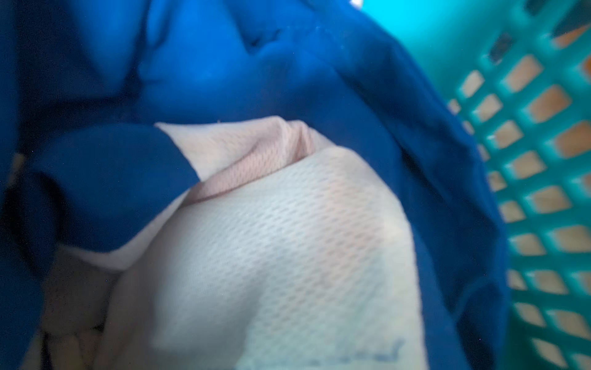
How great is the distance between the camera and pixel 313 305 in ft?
0.194

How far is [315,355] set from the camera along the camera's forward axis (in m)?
0.055

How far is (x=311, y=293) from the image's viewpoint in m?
0.060
